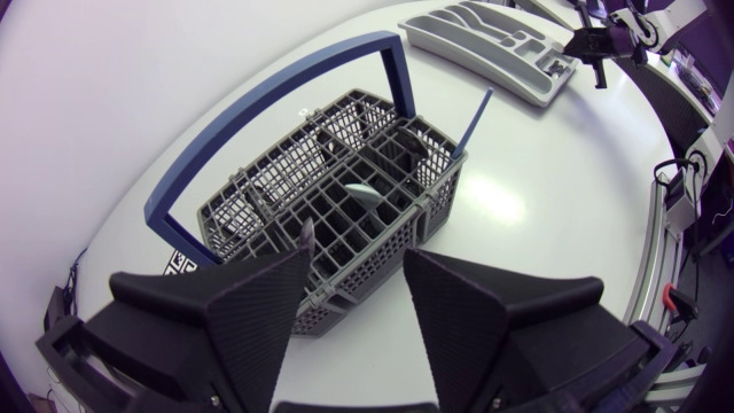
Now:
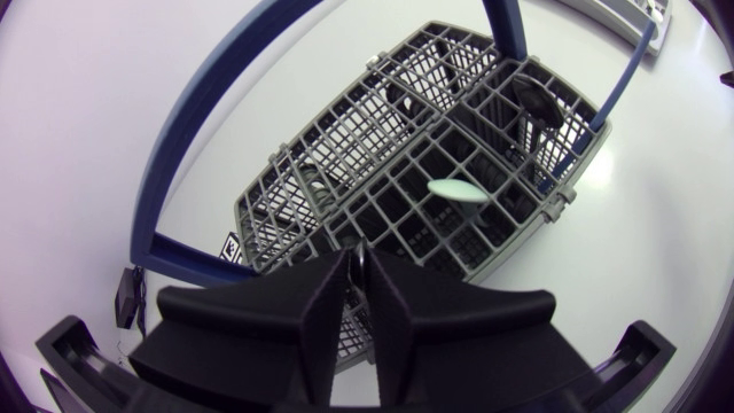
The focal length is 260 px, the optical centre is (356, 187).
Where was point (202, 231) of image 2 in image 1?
[140, 251]
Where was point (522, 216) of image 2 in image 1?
[403, 208]
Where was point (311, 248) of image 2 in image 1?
[266, 237]
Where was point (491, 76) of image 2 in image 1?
[389, 128]
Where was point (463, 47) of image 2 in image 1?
[374, 109]
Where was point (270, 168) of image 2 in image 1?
[229, 184]
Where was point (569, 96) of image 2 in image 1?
[441, 139]
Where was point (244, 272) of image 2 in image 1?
[213, 258]
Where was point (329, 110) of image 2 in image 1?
[277, 146]
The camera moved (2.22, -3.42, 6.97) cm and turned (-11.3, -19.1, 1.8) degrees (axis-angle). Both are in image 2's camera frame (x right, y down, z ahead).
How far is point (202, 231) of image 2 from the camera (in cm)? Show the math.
In image 1: (140, 251)
Lens distortion: too large to triangulate
Depth ≈ 43.4 cm
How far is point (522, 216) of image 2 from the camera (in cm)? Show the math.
In image 1: (403, 208)
Lens distortion: too large to triangulate
Depth ≈ 9.7 cm
